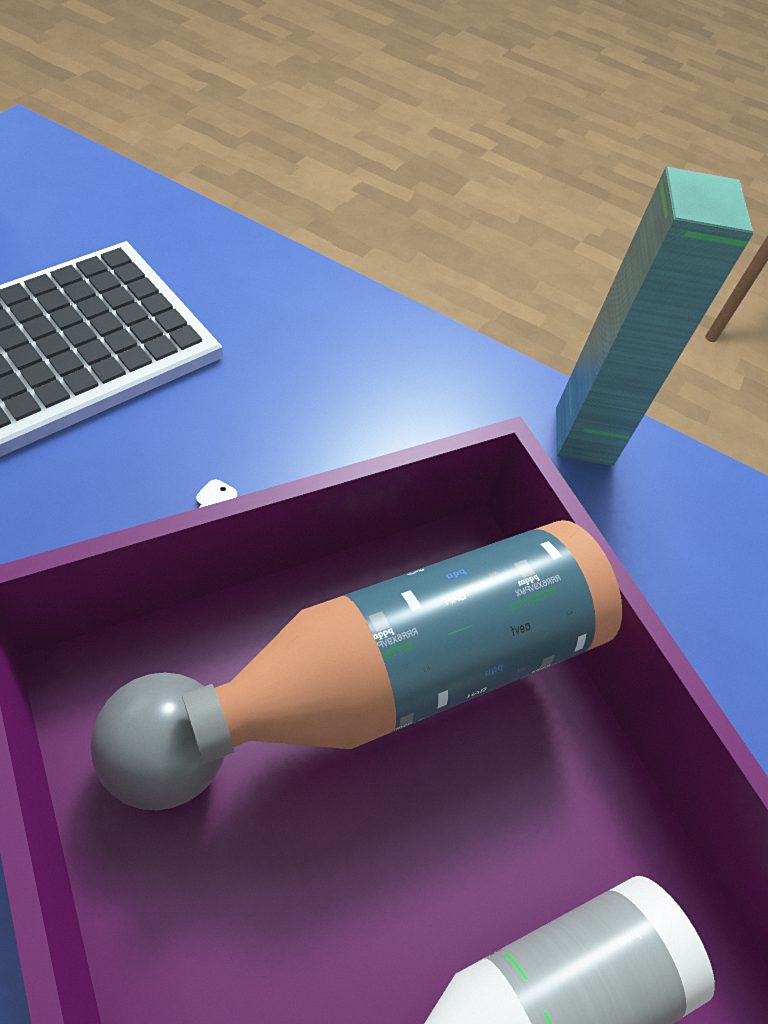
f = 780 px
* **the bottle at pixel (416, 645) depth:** 12.8 inches
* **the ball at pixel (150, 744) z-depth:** 13.0 inches
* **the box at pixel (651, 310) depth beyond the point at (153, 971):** 3.4 inches
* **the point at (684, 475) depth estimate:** 21.0 inches
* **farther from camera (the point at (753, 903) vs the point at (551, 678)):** The point at (551, 678)
